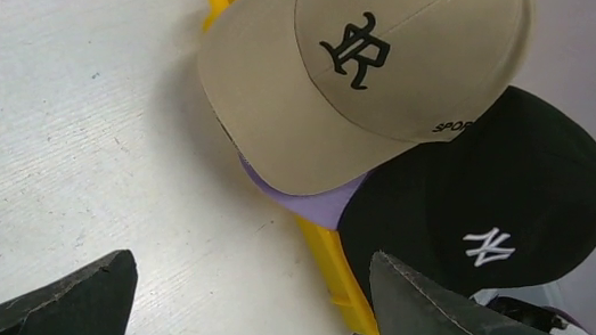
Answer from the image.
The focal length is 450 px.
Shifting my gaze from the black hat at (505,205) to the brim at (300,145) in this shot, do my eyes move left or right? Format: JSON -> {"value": "left"}
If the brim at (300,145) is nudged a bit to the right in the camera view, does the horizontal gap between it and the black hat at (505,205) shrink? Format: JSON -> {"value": "yes"}
